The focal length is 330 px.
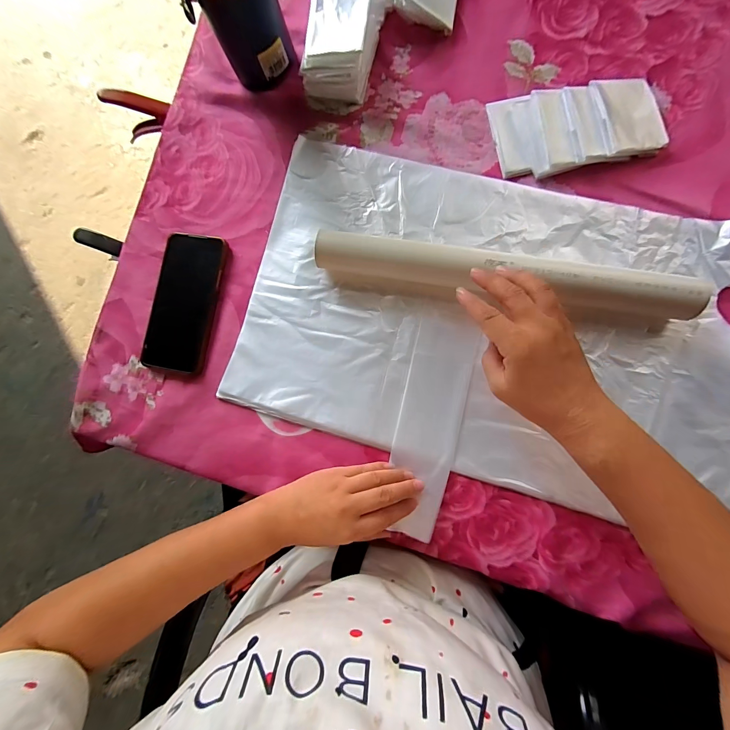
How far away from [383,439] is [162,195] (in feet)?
1.32

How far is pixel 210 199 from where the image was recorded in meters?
0.40

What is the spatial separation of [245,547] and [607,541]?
0.34m

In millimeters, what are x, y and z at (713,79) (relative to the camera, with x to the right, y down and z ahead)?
(361, -296, 337)

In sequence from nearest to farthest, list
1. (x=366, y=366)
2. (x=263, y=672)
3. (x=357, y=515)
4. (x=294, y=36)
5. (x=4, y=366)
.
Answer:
(x=263, y=672) < (x=357, y=515) < (x=366, y=366) < (x=294, y=36) < (x=4, y=366)

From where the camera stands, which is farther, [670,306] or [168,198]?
[168,198]

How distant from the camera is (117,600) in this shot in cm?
24.7

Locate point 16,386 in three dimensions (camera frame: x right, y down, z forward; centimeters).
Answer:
(-108.5, 6.6, 101.3)

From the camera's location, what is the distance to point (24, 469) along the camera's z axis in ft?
3.35

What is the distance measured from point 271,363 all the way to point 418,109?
0.33m

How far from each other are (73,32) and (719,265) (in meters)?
1.92

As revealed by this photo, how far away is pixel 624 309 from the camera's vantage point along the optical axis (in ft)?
1.00

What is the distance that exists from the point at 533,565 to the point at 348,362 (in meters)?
0.27

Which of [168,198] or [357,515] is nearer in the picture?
[357,515]

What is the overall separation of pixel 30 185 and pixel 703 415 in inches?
70.42

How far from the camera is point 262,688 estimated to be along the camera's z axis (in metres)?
0.19

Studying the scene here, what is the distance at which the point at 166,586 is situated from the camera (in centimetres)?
26.8

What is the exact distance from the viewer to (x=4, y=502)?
3.262ft

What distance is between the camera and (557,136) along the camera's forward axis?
336 mm

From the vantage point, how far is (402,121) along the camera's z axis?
371 mm

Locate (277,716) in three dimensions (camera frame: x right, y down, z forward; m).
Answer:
(-0.048, 0.195, 0.181)

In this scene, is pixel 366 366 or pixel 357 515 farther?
pixel 366 366

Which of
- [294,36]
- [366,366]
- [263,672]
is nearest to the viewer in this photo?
[263,672]
